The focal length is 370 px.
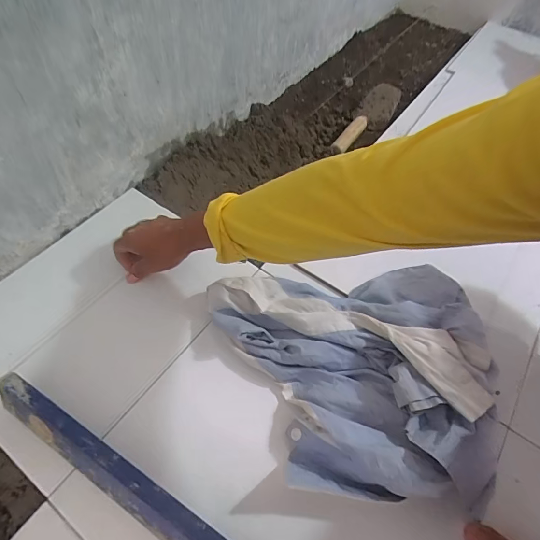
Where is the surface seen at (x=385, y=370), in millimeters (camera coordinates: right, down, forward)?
(146, 127, 478)

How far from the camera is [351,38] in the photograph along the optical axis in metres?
1.148

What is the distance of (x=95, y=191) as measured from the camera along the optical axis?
616 mm

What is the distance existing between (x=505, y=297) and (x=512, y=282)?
1.01 inches

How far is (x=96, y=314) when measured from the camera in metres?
0.526

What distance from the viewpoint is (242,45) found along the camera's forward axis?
737 millimetres

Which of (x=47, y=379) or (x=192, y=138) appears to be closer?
(x=47, y=379)

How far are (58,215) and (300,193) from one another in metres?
0.425

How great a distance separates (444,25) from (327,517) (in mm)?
1520

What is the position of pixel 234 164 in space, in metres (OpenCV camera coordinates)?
(-0.073, -0.213, 0.744)

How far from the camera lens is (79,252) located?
0.585 meters

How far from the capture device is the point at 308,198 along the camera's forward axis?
0.358 metres

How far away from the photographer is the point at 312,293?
55.4cm

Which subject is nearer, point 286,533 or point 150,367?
point 286,533

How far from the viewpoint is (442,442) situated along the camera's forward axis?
39.4 cm

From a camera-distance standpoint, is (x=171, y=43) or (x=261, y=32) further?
(x=261, y=32)

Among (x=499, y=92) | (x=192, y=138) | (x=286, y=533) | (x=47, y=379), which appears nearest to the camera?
(x=286, y=533)

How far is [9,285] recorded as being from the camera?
531mm

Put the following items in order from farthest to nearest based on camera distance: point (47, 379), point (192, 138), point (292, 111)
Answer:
point (292, 111) > point (192, 138) > point (47, 379)

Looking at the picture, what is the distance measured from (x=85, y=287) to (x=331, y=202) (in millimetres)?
395

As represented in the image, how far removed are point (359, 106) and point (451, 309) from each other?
2.000 ft

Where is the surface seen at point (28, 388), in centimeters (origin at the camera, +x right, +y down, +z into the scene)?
(-27.7, 13.5, 41.1)

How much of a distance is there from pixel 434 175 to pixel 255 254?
225 millimetres
